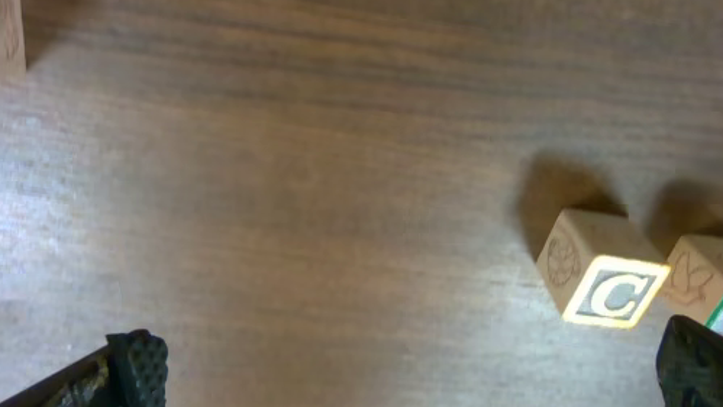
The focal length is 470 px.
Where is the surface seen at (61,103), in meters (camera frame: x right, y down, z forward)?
(-0.096, -0.032, 0.157)

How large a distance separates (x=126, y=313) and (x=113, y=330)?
13 millimetres

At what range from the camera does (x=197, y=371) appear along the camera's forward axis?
22.2cm

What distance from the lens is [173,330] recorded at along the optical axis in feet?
0.68

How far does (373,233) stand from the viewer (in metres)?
0.18

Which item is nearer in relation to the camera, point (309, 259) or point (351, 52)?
point (351, 52)

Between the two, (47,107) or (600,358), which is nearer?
(47,107)

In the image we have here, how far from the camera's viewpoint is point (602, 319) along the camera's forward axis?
0.16m

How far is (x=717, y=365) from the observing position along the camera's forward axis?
0.233ft

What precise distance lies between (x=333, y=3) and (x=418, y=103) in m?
0.04

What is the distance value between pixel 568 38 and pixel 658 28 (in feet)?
0.10

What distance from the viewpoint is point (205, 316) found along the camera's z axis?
0.20m

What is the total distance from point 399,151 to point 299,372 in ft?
0.39

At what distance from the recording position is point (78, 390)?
75 mm

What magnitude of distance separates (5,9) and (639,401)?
30.6 cm

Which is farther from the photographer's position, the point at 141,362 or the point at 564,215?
the point at 564,215

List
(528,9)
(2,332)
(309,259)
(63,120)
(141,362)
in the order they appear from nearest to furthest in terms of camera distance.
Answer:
(141,362) → (528,9) → (63,120) → (309,259) → (2,332)

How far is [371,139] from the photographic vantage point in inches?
6.37

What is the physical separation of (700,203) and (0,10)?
241 millimetres

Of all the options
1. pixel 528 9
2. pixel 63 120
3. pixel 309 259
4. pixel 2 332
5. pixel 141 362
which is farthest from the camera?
pixel 2 332

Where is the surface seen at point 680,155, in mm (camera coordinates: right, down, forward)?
(117, -17, 162)

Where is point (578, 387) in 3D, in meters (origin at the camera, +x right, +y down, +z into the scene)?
(0.108, 0.092, 0.229)

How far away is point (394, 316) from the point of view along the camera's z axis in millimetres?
204
